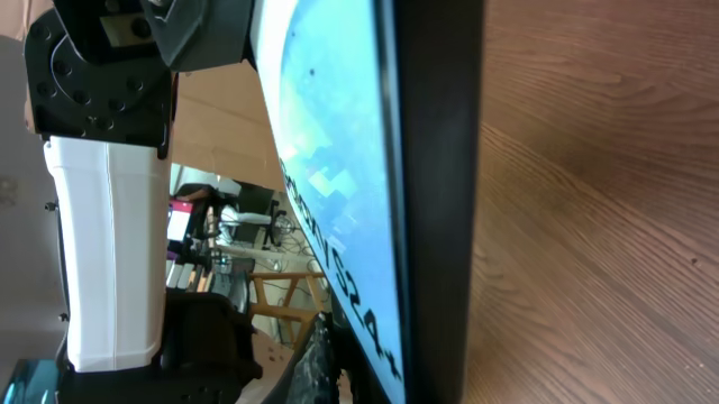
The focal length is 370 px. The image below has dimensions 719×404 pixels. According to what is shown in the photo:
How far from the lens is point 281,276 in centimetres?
231.8

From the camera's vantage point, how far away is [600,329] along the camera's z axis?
1.269ft

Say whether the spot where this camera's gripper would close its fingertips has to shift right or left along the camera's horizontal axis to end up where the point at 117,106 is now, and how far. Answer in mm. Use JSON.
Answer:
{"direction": "left", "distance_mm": 115}

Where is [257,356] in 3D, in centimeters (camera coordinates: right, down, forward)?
(-9.1, 14.5, 33.7)

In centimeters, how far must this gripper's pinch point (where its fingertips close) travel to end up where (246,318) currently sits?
29.2

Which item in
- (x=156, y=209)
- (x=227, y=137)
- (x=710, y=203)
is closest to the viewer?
(x=156, y=209)

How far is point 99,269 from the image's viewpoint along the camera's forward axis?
0.22 meters

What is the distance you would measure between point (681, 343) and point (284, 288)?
227.1 cm

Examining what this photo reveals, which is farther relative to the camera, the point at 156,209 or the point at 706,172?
the point at 706,172

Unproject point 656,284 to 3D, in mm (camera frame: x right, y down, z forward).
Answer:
(295, 83, 354)

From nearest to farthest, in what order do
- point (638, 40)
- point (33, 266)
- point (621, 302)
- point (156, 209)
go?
point (156, 209) < point (621, 302) < point (638, 40) < point (33, 266)

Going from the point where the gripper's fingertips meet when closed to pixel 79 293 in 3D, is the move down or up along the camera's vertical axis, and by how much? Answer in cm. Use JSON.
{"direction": "down", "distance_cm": 2.3}

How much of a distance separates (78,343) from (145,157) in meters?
0.14

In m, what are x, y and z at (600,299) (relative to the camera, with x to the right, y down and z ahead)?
(0.266, 0.108, 0.393)

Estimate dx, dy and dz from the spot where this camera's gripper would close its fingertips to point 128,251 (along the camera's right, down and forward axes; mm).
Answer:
(-141, -3, 130)

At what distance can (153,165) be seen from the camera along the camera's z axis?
20.5cm

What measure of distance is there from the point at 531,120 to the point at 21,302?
4525mm

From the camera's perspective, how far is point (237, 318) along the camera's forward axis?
13.61 inches

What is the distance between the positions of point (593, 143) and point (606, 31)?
147 millimetres

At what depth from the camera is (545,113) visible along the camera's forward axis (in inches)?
19.81

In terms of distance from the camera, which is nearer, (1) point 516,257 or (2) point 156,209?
(2) point 156,209

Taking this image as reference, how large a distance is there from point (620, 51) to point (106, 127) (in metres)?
0.53

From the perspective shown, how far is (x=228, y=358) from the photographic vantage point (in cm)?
30.2

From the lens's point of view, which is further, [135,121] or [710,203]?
[710,203]

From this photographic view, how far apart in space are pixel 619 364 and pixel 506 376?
140mm

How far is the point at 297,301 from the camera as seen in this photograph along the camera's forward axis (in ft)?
7.93

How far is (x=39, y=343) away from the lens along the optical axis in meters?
3.45
